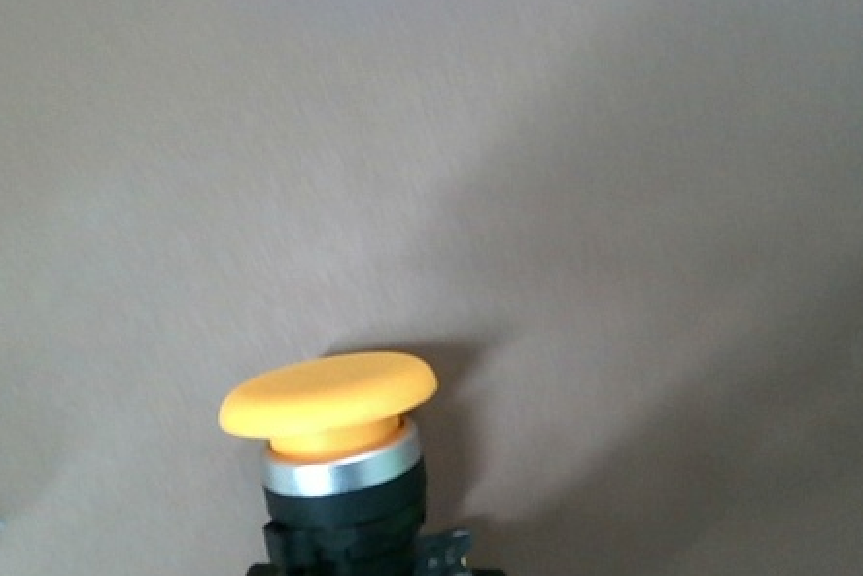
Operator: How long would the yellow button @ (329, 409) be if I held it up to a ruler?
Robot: 3.8 centimetres
